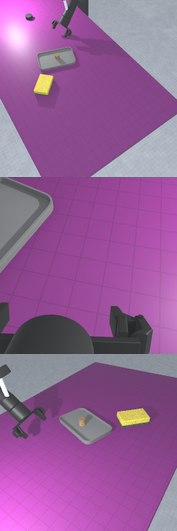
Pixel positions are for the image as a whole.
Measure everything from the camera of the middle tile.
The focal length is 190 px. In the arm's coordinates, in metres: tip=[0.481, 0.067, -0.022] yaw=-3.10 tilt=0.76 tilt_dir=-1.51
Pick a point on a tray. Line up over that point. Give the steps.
Tray: at (8, 225)
Where the gripper would land, going straight down: (62, 321)
Gap right in the image ≈ -0.089 m
Gap up in the image ≈ 0.137 m
Image right, in the arm's axes = (cos(yaw), sin(yaw)) = (cos(-3.10), sin(-3.10)) = (-0.999, -0.042)
Image up, in the arm's axes = (-sin(yaw), cos(yaw)) = (0.042, -0.999)
Move = gap right · image right + gap up · image up = -0.089 · (-0.999, -0.042) + 0.137 · (0.042, -0.999) = (0.095, -0.133) m
Goal = tip + move = (0.481, 0.067) + (0.095, -0.133) = (0.576, -0.066) m
Length of the move = √(0.095² + (-0.133)²) = 0.163 m
Lined up to begin with (within 0.02 m)? 0.163 ≥ 0.02, so no
